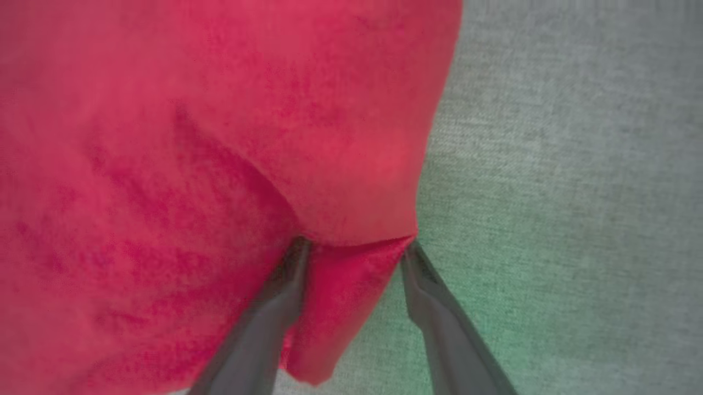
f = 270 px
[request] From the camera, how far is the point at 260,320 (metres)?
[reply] 0.071 m
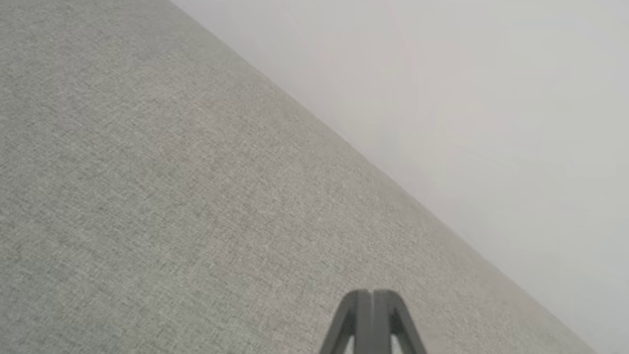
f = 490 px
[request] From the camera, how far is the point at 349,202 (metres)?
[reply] 0.366 m
